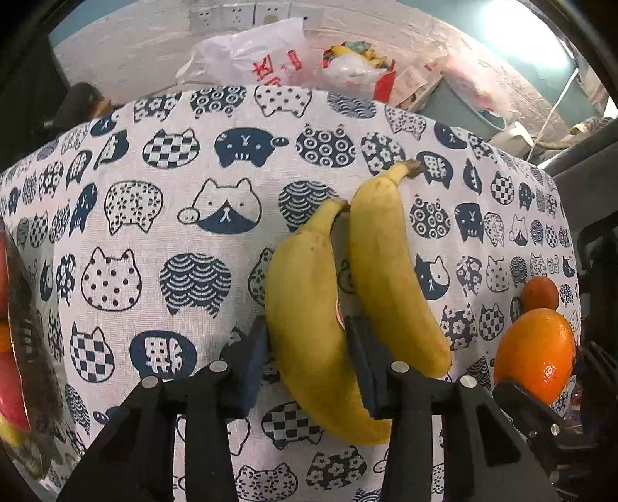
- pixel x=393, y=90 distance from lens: 20.4 inches
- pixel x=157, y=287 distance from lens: 4.3 inches
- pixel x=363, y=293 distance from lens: 4.9 inches
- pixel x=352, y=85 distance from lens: 14.8 inches
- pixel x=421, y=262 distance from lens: 6.2 inches
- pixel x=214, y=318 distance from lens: 4.6 inches
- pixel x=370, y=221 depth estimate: 5.0 inches
